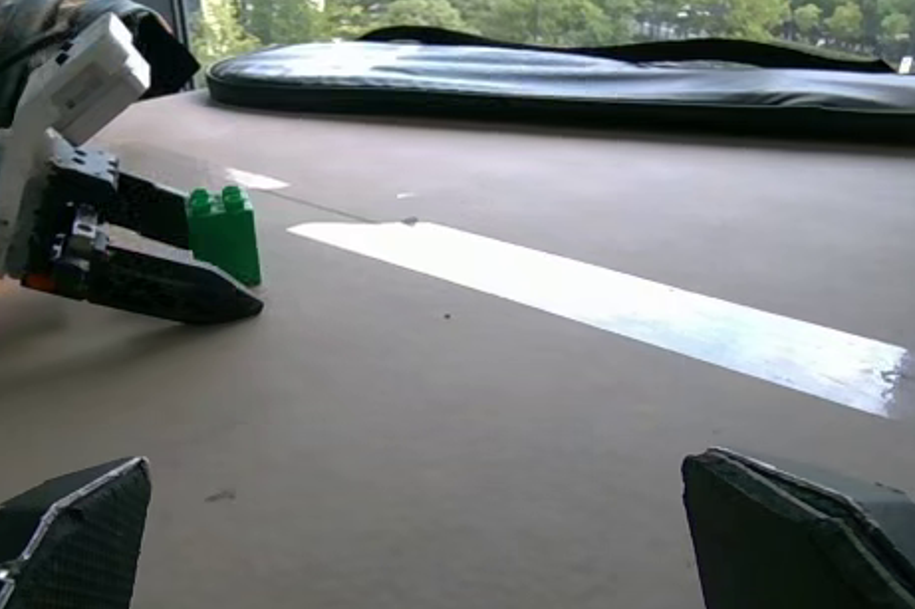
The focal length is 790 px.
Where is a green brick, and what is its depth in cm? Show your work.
Pixel: (219, 219)
Opposite edges: (189, 240), (254, 234)
Span in the image = sqrt((254 - 189)^2 + (240 - 234)^2) = 65 px
Actual span: about 3.0 cm
Depth = focal length * actual span / span in the image = 790 * 3.0 / 65 = 36.5 cm
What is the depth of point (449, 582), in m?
0.207
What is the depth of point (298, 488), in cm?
24.6
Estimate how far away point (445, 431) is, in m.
0.266
